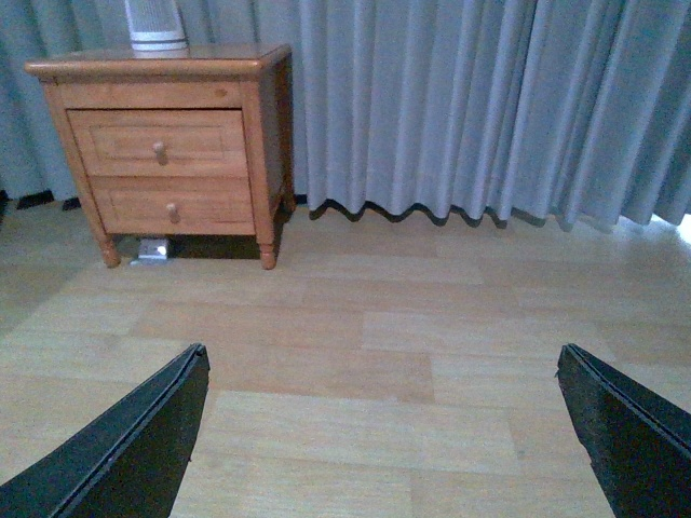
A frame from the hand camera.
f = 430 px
The z-distance from the camera to the surface at (x=584, y=45) is one hundred one centimetres.
The difference in camera distance, the surface at (x=518, y=180) minus the surface at (x=134, y=188), is twenty-three centimetres.
Between the surface at (x=444, y=476) and the surface at (x=417, y=86), the greater distance from the camera belongs to the surface at (x=417, y=86).
